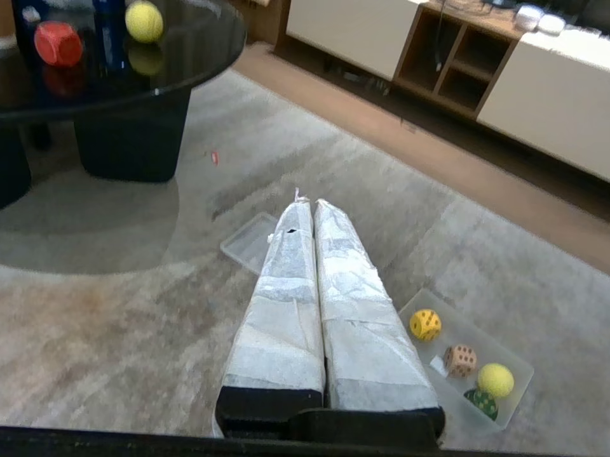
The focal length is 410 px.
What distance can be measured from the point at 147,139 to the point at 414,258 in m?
0.773

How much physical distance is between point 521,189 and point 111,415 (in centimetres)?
150.3

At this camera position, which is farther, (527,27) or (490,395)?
(527,27)

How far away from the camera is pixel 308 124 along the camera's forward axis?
5.198 ft

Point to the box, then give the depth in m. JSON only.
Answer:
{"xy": [520, 374], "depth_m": 0.863}

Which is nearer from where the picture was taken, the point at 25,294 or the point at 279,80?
the point at 25,294

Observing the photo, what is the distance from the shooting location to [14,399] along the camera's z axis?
65.2 centimetres

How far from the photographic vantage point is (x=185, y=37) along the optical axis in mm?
816

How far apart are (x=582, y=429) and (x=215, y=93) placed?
59.72 inches

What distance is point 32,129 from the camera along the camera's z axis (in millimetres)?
1106

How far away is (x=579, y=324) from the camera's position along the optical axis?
3.600ft

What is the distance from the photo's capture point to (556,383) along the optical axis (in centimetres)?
94.3

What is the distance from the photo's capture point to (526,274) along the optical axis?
1.196 meters

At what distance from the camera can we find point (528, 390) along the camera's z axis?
2.991 feet

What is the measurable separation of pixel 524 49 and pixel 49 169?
5.101 ft

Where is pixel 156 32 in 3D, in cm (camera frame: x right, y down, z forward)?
(-28.0, -36.9, 75.4)

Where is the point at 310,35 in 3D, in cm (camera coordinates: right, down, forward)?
(2.0, -90.3, 193.9)
